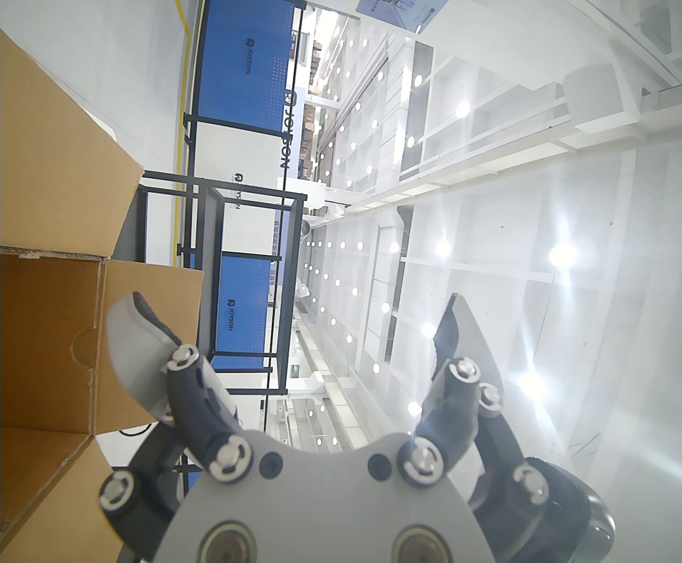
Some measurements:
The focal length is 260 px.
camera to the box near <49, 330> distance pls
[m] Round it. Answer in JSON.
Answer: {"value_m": 0.3}
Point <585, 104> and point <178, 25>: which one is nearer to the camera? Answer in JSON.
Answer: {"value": "point <178, 25>"}
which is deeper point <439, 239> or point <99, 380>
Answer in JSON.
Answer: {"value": "point <439, 239>"}
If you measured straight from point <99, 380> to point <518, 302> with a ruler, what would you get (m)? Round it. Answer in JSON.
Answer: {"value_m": 4.6}
